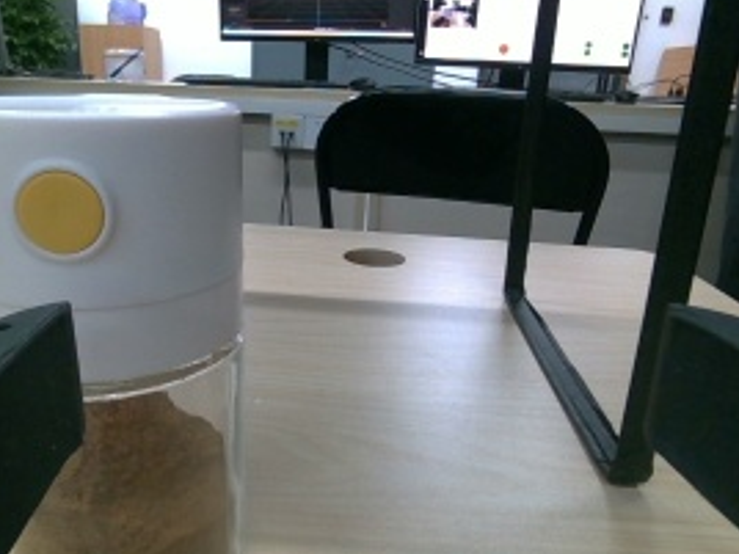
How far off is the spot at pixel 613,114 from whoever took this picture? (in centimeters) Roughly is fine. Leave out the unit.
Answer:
153
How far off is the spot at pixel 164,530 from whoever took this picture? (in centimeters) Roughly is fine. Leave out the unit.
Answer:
13
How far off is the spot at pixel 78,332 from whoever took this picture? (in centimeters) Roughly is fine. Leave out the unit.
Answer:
10
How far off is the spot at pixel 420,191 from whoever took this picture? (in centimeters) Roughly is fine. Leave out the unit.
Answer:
97
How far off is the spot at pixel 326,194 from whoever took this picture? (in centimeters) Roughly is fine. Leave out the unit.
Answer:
102
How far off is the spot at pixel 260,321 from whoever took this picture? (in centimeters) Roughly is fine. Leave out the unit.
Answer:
35
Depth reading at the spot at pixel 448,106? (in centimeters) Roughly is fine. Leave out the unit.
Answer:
86
